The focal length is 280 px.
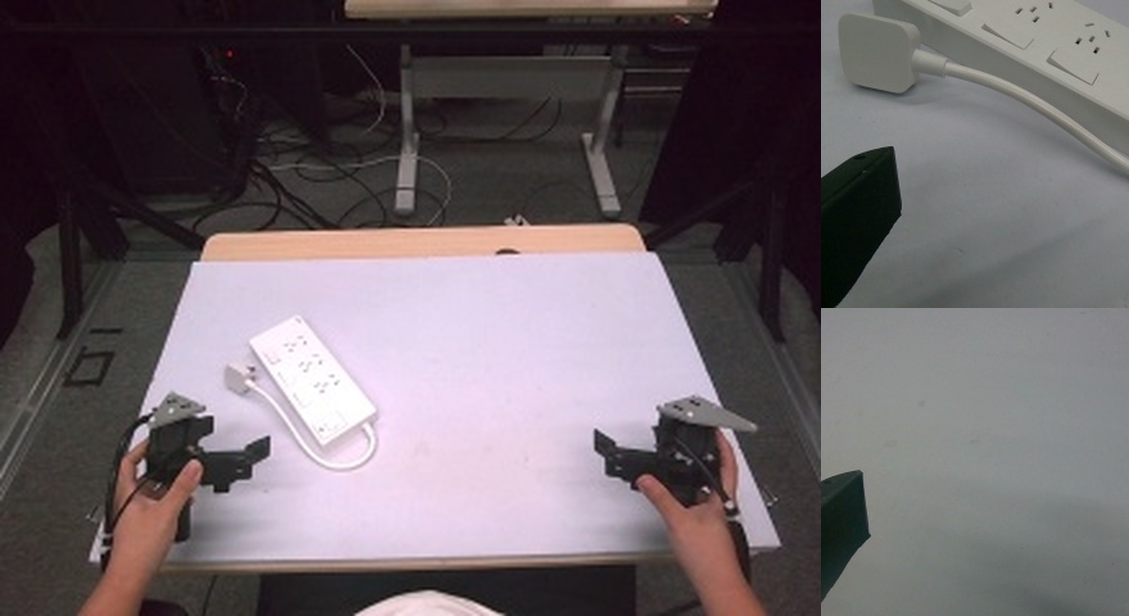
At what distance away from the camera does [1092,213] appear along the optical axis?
0.133 meters

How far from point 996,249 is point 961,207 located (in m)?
0.025

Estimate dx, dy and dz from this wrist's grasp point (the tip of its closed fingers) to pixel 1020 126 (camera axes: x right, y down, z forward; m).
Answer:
(0.001, -0.018, 0.051)

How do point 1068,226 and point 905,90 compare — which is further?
point 905,90

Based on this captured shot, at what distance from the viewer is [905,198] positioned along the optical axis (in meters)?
0.132

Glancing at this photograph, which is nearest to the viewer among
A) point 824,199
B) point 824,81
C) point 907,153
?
point 824,199

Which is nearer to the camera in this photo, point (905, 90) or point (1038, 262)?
point (1038, 262)

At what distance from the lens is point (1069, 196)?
137mm

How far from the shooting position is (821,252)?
0.063m

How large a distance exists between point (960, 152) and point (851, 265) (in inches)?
3.30

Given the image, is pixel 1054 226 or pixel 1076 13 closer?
pixel 1054 226

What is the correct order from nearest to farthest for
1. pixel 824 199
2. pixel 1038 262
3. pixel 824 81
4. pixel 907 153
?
pixel 824 199 < pixel 1038 262 < pixel 907 153 < pixel 824 81

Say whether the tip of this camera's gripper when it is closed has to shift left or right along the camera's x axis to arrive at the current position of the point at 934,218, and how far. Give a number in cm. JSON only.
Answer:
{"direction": "left", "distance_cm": 4.3}

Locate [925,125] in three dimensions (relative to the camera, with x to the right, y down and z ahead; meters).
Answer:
(-0.026, -0.015, 0.155)

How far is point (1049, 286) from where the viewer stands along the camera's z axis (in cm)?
11.4

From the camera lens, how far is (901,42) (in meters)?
0.144

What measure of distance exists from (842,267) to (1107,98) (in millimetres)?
139

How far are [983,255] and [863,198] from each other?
0.206ft

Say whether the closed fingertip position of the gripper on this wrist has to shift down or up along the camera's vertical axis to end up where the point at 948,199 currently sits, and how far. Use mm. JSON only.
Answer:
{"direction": "down", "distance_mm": 19}

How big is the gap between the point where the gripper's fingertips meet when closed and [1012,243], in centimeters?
4.1

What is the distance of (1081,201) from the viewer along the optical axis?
136 millimetres

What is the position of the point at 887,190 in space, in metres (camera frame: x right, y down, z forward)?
(-0.025, 0.011, 0.086)

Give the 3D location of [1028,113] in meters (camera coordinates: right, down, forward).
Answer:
(0.032, -0.024, 0.165)

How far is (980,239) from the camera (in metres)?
0.123

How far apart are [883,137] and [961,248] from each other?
0.069m

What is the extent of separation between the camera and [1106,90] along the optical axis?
146 mm

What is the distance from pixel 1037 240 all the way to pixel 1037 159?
44 mm
